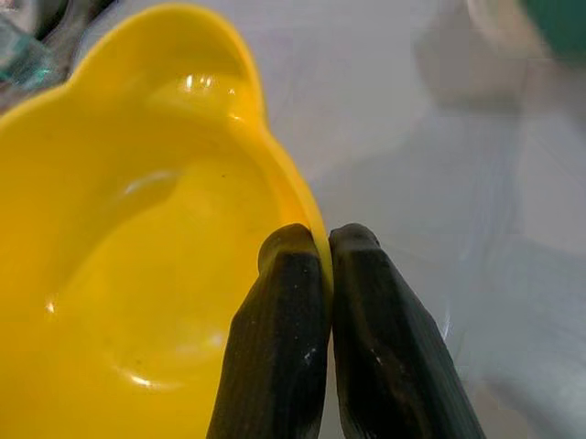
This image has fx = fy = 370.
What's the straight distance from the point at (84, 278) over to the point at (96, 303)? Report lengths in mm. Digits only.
12

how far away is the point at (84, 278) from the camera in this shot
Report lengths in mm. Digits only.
150

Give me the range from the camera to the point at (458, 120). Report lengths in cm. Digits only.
16.2

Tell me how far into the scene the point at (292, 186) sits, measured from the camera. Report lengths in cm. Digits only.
9.0

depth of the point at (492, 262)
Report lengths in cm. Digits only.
12.9

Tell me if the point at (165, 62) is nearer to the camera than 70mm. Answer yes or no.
no

